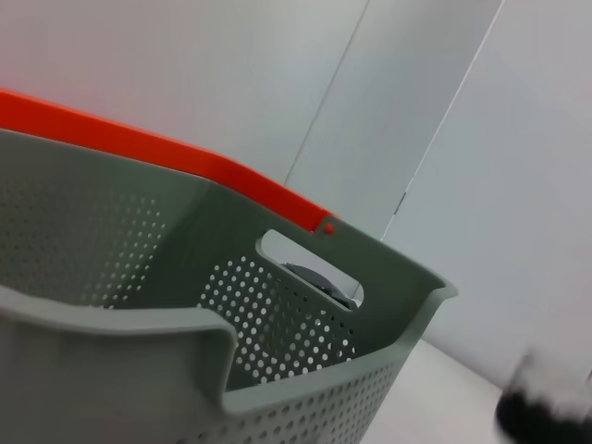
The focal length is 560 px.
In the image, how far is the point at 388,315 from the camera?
43.7cm

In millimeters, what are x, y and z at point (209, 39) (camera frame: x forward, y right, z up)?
(489, -70, 161)

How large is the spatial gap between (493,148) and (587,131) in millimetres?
130

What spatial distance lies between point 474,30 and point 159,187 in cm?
60.7

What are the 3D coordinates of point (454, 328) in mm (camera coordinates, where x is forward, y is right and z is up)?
(919, 267, -168)

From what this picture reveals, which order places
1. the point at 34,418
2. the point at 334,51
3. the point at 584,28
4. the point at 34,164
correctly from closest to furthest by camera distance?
the point at 34,418, the point at 34,164, the point at 334,51, the point at 584,28

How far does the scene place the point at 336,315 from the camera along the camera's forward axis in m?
0.463

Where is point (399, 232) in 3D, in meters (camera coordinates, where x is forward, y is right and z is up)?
(0.973, 0.188, -0.012)

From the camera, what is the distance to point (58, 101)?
0.412 metres

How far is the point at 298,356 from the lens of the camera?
0.474 m

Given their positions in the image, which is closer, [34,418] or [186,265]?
[34,418]

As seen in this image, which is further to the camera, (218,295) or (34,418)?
(218,295)

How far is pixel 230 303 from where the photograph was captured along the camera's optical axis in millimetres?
512

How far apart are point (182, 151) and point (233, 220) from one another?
7.9cm

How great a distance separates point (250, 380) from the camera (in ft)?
1.627

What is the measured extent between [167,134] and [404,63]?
1.268 ft

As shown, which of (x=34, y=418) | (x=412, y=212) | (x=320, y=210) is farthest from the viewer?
(x=412, y=212)

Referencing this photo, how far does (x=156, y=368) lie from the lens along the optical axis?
16.2 cm

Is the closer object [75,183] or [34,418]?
[34,418]

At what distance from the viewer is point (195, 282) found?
522 millimetres

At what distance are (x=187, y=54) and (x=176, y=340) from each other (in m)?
0.371

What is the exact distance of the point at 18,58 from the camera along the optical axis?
0.377m

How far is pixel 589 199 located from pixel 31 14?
0.753 metres
